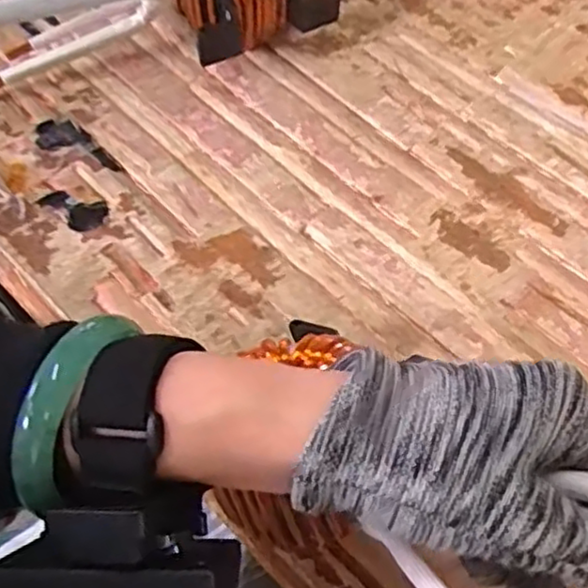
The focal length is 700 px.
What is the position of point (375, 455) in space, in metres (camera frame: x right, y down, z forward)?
(0.023, 0.045, 0.189)

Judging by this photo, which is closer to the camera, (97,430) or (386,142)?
(97,430)

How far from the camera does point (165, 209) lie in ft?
1.427

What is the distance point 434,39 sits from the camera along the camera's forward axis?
507mm

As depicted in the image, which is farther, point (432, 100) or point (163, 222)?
point (432, 100)

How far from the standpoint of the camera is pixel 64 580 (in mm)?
208

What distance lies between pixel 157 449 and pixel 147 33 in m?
0.376

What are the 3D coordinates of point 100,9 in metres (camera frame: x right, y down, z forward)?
(-0.122, -0.183, 0.499)

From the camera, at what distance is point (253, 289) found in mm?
396

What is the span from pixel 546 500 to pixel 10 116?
1.408 ft

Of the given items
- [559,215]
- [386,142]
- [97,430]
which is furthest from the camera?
[386,142]

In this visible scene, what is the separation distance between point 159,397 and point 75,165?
28.2cm

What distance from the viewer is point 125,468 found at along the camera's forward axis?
0.706ft

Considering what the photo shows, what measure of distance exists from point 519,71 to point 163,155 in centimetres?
24.6

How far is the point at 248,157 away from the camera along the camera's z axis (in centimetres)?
45.6

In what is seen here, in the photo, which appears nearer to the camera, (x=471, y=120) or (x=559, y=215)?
(x=559, y=215)

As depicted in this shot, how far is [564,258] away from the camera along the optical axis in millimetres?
390

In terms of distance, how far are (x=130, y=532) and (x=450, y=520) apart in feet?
0.299

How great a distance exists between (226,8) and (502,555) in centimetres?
39.0

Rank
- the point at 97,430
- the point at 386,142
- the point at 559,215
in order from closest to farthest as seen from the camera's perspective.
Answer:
1. the point at 97,430
2. the point at 559,215
3. the point at 386,142

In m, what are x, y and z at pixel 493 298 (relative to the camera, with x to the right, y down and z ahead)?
(0.112, 0.003, 0.379)

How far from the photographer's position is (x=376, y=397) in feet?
0.639

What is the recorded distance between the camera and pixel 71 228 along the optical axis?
0.429 metres
